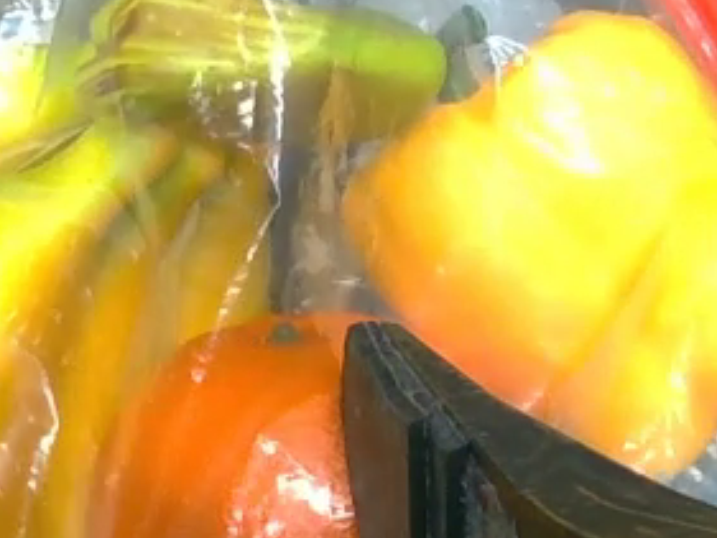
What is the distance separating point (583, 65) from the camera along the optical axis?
0.172m

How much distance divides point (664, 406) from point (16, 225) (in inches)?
4.30

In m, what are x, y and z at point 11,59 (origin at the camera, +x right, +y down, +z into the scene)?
(-0.065, -0.040, 0.181)

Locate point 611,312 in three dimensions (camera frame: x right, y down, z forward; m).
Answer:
(0.040, 0.007, 0.167)

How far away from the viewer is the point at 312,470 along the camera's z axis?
148 mm

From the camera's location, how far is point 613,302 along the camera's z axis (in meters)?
0.167

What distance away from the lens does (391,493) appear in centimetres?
11.4

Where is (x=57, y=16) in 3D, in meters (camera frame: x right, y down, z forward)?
(-0.082, -0.069, 0.263)

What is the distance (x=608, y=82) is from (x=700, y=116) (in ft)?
0.058

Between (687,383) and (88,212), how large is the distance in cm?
10.1

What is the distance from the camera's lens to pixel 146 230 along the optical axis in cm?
16.4

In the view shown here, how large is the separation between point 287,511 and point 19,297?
0.179 feet

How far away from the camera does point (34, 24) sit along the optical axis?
0.265m

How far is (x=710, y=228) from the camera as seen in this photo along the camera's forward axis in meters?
0.173

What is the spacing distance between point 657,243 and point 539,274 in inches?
0.82

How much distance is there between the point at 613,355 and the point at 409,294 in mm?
34

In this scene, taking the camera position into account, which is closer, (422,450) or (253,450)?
(422,450)

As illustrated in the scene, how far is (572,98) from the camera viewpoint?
17.0cm

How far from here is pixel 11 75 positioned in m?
0.180
